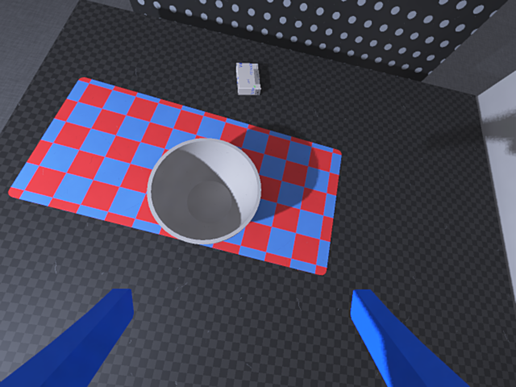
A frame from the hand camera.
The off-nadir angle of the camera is 19°.
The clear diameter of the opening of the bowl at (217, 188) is 12.3cm.
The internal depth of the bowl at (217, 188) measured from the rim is 6.4cm.
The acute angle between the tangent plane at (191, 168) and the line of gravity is 34°.
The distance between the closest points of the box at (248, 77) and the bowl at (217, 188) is 14.3cm.
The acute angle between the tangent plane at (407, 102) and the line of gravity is 90°.
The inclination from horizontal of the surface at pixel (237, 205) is 47°.
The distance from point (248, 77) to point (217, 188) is 20.7cm.
